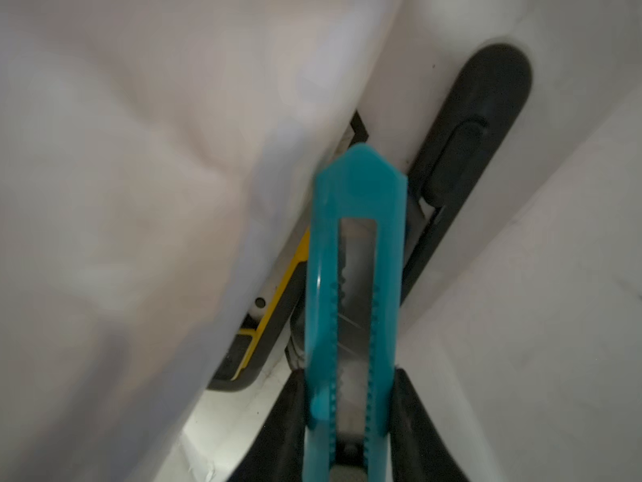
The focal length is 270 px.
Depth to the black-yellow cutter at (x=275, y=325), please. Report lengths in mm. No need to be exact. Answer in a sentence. It's roughly 142 millimeters from the lens.
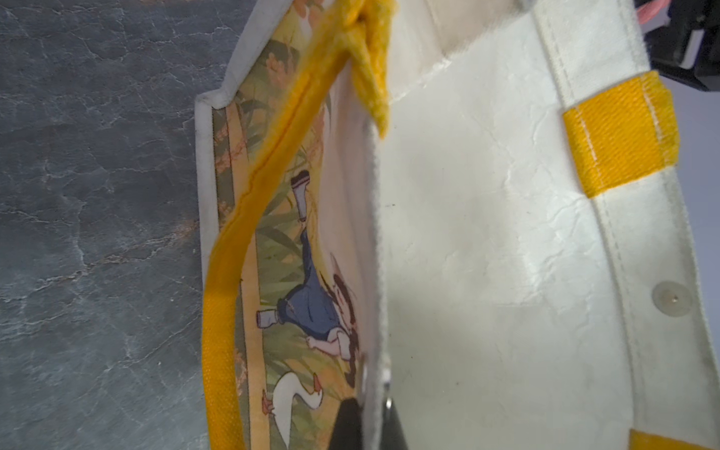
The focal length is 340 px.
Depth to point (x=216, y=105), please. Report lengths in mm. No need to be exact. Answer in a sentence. It's roughly 256 millimeters from the lens.
